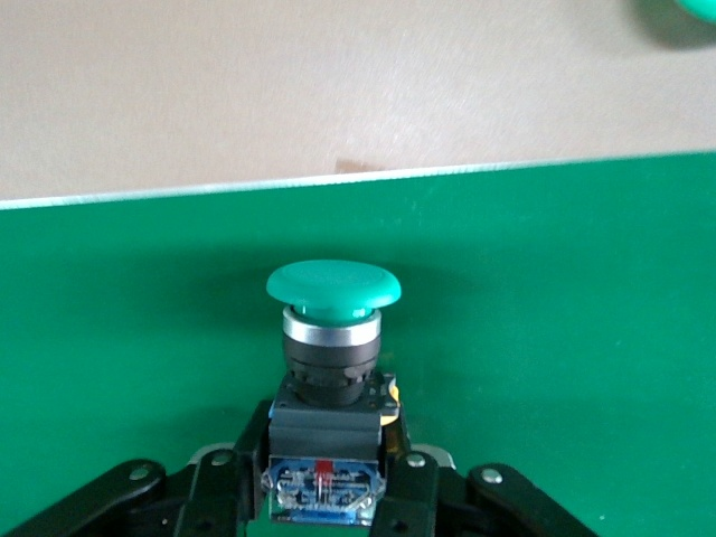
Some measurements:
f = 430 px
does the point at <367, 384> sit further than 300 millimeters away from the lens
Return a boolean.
false

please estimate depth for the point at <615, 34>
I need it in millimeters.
197

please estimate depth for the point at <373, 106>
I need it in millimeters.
206

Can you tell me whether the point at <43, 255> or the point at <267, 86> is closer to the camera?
point at <43, 255>

